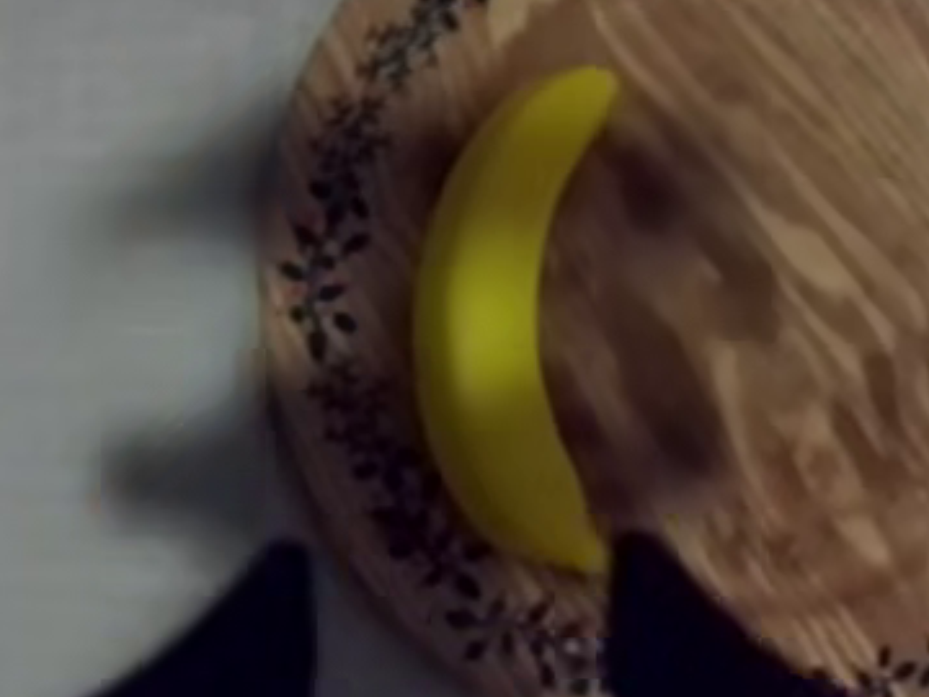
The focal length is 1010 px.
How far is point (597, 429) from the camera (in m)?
0.284
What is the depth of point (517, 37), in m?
0.284
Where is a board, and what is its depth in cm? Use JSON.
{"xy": [847, 241], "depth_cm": 29.8}
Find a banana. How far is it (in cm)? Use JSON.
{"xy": [496, 344], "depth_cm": 25.0}
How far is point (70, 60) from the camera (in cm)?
26.9
